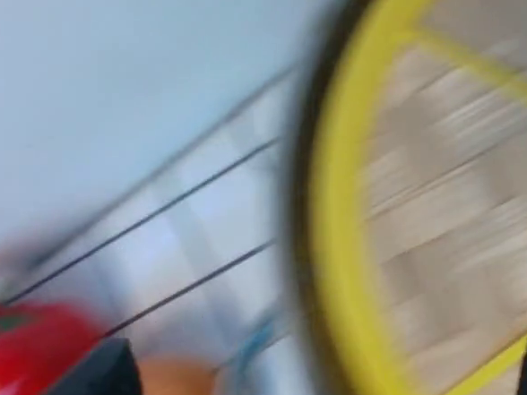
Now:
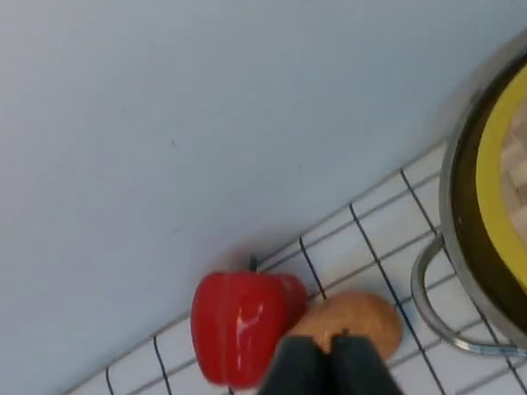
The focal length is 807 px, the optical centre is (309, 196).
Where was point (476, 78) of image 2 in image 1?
out of view
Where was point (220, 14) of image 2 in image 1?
out of view
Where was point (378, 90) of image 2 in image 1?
[128, 28]
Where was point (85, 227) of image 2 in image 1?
out of view
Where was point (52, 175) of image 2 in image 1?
out of view
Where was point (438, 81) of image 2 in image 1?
out of view
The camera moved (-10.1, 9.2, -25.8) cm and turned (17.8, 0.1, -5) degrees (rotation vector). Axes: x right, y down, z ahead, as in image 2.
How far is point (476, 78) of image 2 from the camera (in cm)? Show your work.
Match in image 1: out of view, so can't triangulate
Depth by eye ≈ 55.7 cm
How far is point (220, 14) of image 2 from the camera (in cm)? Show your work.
Match in image 1: out of view, so can't triangulate
Depth by eye ≈ 41.9 cm
